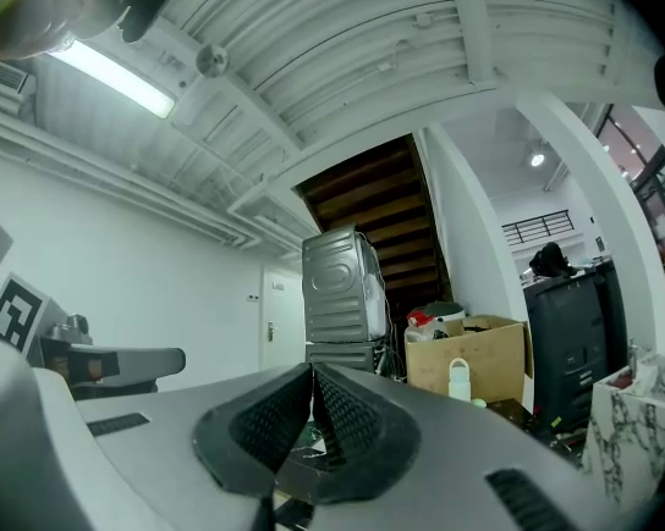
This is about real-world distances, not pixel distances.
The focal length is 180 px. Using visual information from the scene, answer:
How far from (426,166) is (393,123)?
2.209ft

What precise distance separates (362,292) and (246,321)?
2.01 m

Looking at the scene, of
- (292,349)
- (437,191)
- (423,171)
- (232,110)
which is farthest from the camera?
(292,349)

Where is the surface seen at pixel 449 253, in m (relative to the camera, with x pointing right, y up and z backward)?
(1.496, 0.159, -2.183)

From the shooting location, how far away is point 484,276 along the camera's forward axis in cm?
107.3

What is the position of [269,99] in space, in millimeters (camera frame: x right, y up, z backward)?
(-469, 1330, -1127)

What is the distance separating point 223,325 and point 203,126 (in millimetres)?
2266

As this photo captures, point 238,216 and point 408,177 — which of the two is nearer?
point 408,177

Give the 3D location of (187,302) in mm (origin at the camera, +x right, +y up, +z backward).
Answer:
(-1703, -433, -1783)

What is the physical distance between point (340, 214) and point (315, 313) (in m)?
1.26

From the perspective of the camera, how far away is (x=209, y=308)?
79.13 inches

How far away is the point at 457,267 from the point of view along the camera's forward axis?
6.068 ft

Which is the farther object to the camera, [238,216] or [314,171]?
[238,216]

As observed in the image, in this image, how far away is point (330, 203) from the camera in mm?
2050

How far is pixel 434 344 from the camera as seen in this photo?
69.9 centimetres

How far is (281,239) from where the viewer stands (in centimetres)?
262.2

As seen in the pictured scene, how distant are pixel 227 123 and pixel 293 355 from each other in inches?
135.81

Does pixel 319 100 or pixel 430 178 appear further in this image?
pixel 430 178

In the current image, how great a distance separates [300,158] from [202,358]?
96.59 inches

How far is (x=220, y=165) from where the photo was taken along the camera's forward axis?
62.73 inches

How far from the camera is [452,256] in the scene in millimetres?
2006

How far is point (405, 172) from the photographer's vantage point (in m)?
1.72

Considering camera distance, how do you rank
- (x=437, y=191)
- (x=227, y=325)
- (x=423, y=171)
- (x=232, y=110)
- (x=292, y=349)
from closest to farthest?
(x=232, y=110)
(x=423, y=171)
(x=437, y=191)
(x=227, y=325)
(x=292, y=349)
